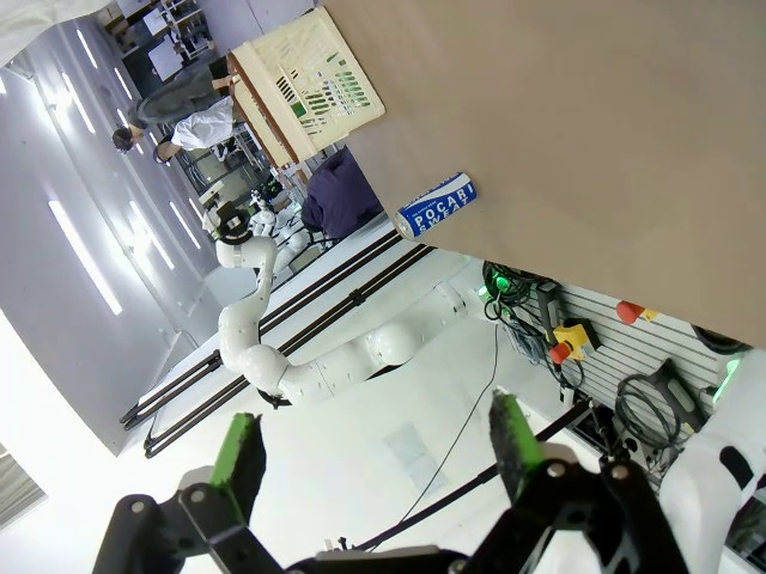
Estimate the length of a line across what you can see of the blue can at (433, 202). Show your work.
Physical span ≈ 5.1 cm
Edges: (427, 192), (444, 219)
Span in the image = √((444 − 427)² + (219 − 192)²) = 32 px
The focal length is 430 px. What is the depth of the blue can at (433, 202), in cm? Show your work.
Depth = focal length × physical span ÷ span in the image = 430 × 5.1 ÷ 32 = 68.5 cm
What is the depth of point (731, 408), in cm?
39.0
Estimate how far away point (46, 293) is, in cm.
219.1
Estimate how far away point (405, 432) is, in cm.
143.3
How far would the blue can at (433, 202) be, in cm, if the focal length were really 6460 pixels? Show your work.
Depth = focal length × physical span ÷ span in the image = 6460 × 5.1 ÷ 32 = 1029.6 cm
